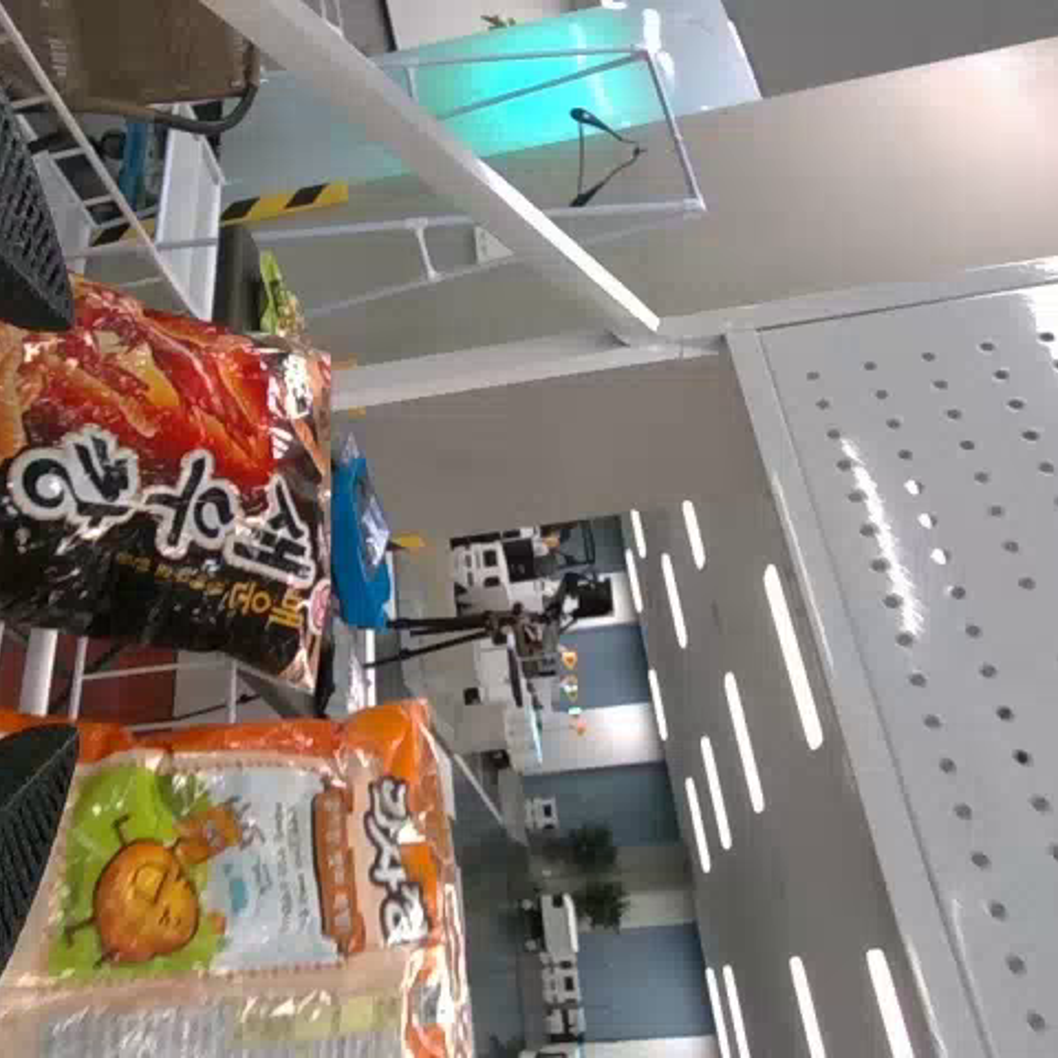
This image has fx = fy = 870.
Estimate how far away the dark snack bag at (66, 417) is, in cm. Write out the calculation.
Physical size ≈ 14.2 cm
Edge pixels: (41, 624), (84, 281)
Apparent size = √((84 − 41)² + (624 − 281)²) = 346 px
Distance = focal length × physical size / apparent size = 870 × 14.2 / 346 = 35.7 cm
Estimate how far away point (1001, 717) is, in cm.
31.4
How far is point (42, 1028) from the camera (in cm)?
24.4
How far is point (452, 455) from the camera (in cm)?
221.9
